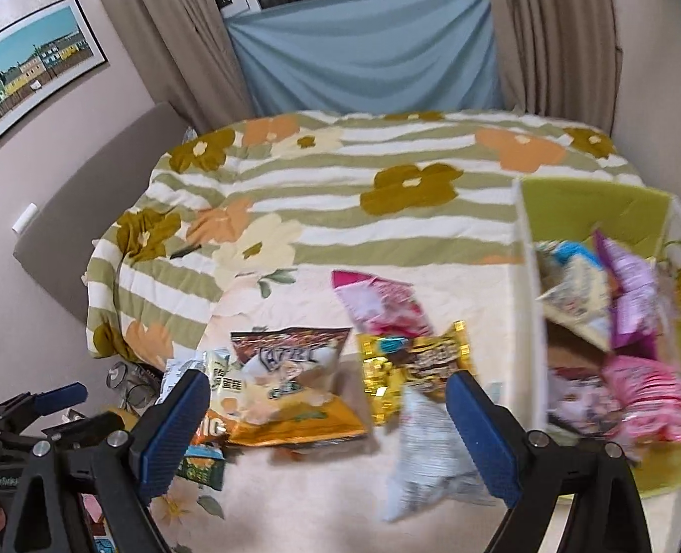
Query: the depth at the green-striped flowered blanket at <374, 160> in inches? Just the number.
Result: 33.7
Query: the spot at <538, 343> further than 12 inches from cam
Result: no
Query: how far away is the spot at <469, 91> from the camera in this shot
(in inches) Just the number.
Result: 43.6
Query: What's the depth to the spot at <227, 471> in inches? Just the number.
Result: 10.7
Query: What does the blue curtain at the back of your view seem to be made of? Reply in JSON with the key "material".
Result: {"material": "fabric"}
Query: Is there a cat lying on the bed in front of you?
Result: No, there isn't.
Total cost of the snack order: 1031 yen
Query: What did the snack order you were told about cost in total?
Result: 1031 yen
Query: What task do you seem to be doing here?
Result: I seem to be sorting packaged snacks between the bed and a box.
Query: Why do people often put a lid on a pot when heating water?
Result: A lid traps heat and steam, so the water boils faster.
